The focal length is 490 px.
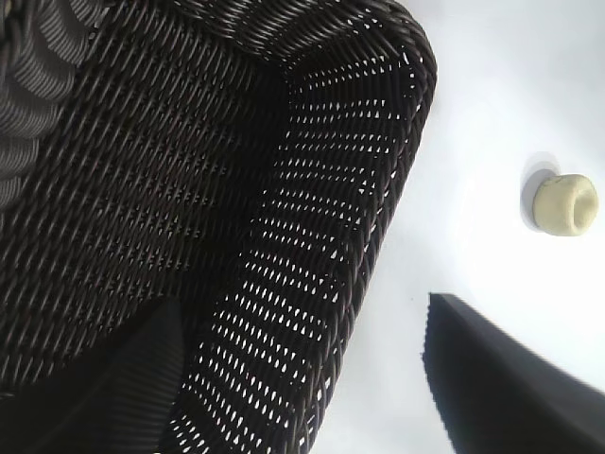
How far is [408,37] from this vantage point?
24.5 centimetres

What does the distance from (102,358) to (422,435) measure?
1.312 feet

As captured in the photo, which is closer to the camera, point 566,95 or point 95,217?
point 95,217

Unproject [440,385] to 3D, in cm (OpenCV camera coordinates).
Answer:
(3.0, 3.8, 10.9)

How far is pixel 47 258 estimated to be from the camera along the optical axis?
10.15 inches

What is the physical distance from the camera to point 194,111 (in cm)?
28.9

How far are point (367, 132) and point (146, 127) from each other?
124mm

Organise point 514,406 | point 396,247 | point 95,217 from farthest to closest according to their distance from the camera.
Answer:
1. point 396,247
2. point 95,217
3. point 514,406

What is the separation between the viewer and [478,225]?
0.435 meters

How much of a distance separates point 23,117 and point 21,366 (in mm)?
130

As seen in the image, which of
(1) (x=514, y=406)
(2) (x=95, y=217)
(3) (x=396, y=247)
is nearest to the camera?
(1) (x=514, y=406)

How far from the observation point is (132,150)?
0.272 meters

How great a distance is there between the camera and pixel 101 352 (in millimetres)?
88

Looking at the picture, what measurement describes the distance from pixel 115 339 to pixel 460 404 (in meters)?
0.069

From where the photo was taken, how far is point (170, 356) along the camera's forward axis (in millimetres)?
114

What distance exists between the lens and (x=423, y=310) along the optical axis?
41.1cm

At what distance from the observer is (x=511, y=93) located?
0.438 meters

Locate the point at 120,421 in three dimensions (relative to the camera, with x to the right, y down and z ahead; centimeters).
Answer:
(-3.3, 3.6, 8.6)

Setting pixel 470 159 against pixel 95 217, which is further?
pixel 470 159

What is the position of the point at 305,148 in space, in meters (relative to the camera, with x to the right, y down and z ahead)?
(-0.002, -0.040, 0.303)

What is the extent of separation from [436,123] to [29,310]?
311 millimetres

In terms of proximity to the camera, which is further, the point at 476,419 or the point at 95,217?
the point at 95,217

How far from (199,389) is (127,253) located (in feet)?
0.287
